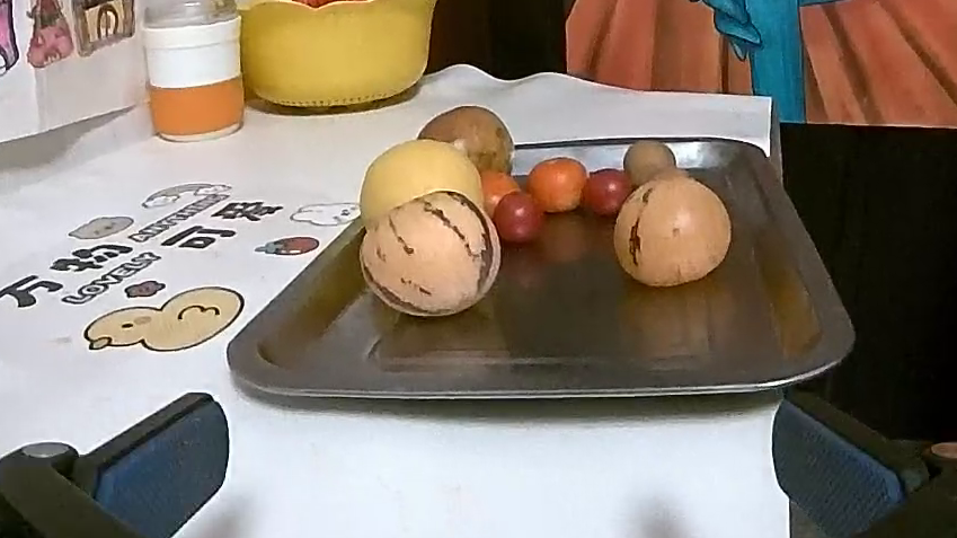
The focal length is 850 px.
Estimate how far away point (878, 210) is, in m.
1.02
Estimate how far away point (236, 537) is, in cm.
19.7
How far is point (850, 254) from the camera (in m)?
1.05
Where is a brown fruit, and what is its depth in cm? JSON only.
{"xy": [674, 231], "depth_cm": 32.0}
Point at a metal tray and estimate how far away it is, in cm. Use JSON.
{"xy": [561, 324], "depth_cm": 30.7}
